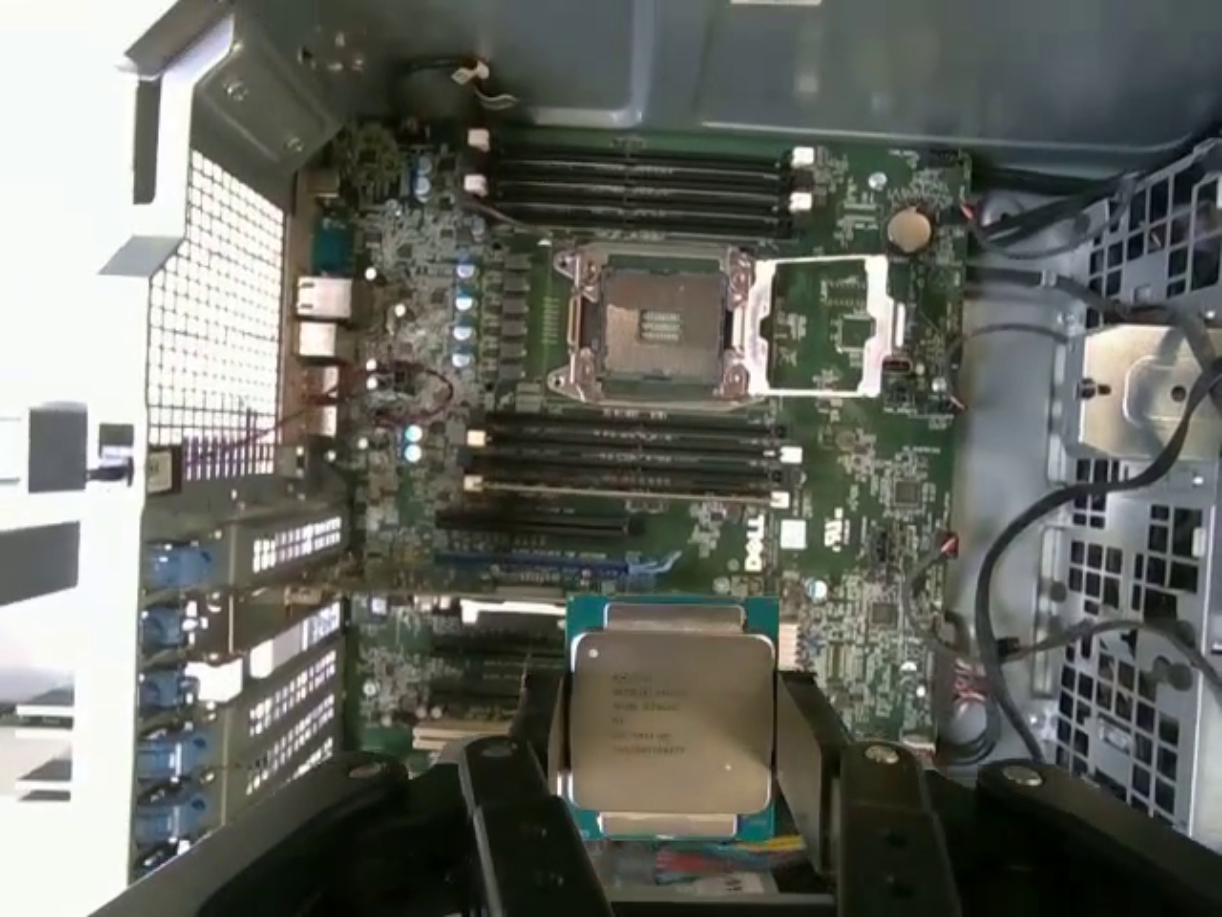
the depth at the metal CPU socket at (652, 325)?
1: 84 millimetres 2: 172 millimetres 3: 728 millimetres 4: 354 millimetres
4
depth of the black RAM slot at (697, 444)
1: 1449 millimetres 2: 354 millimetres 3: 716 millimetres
2
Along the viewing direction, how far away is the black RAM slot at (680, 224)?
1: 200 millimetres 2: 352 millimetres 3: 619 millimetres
2
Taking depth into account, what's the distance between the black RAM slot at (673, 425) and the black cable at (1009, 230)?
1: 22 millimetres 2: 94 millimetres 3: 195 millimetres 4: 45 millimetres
3
